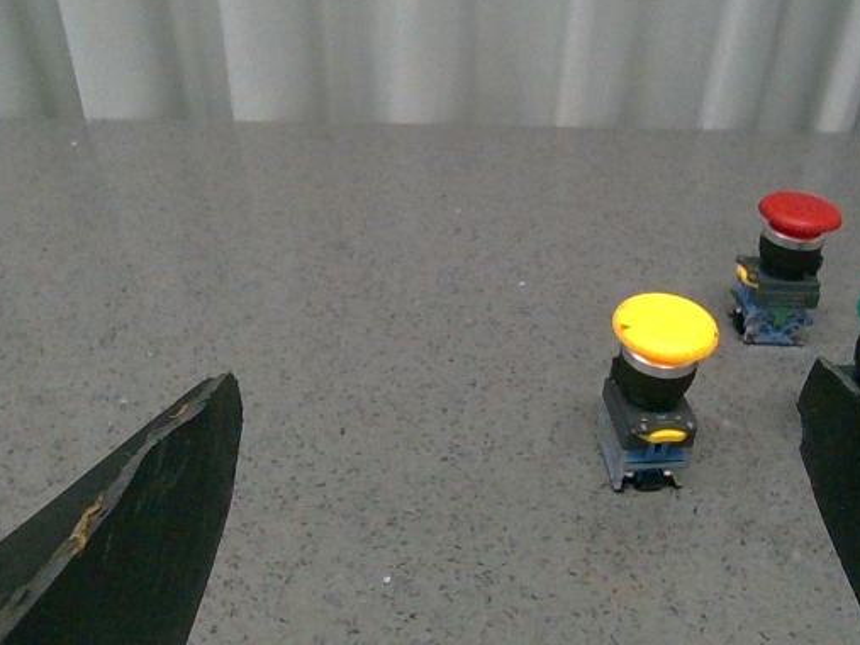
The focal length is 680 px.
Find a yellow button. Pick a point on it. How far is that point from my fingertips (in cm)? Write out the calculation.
Where the fingertips would meet: pixel (506, 390), depth: about 10.2 cm
Yellow button: pixel (664, 330), depth: about 25.4 cm
Forward = object depth - fingertip depth = 25.4 - 10.2 = 15.2 cm
Right of the fingertips: about 7.3 cm
Down from the fingertips: about 1.0 cm
Distance = sqrt(forward^2 + right^2 + down^2) = sqrt(15.2^2 + 7.3^2 + 1.0^2) = 16.9 cm
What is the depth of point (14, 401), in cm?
32.2
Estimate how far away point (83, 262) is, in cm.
43.5
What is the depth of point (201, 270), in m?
0.43
